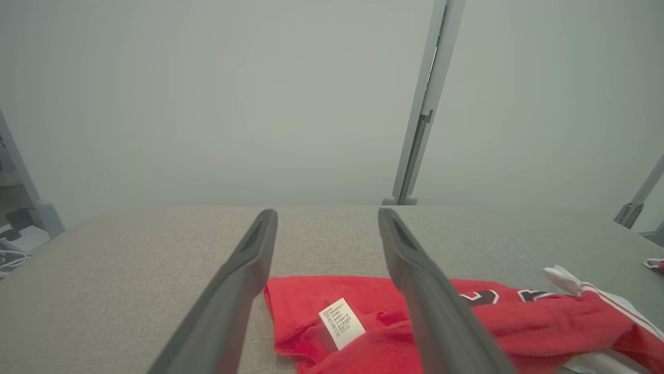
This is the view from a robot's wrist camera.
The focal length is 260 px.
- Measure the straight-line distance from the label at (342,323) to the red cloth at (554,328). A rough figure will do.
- I'd say 0.17 meters.
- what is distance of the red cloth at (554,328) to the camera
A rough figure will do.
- Close to 0.19 meters.
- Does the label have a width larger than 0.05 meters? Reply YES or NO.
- NO
